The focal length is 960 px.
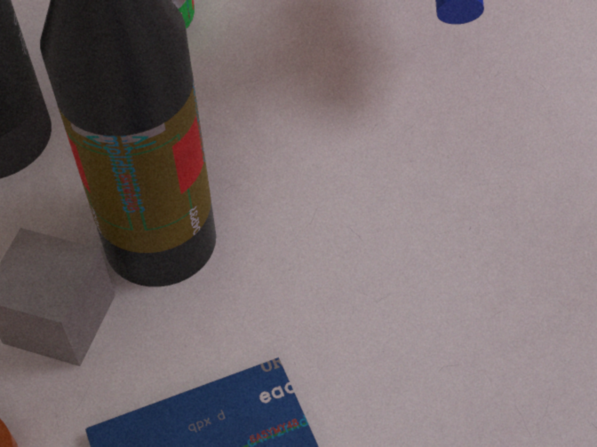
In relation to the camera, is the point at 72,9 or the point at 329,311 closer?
the point at 72,9

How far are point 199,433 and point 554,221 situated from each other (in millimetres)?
278

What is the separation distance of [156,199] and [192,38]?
9.76 inches

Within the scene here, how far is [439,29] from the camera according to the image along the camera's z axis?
76.1cm

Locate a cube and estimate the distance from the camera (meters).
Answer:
(49, 296), 0.558 meters

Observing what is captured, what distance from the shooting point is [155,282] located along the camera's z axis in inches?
24.41

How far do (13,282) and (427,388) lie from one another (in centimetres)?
25.5

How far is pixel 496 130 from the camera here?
69.8 cm

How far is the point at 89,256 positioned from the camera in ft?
1.88

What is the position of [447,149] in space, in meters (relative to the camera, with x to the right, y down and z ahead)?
(0.106, -0.053, 0.689)

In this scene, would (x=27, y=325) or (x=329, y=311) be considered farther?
(x=329, y=311)

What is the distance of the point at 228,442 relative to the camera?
55.1 cm

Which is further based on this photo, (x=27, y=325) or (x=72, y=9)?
(x=27, y=325)

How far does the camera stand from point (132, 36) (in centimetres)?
46.4

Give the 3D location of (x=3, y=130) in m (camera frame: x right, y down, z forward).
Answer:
(-0.201, -0.063, 0.648)

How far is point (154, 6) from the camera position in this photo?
470 millimetres

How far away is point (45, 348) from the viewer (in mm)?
586
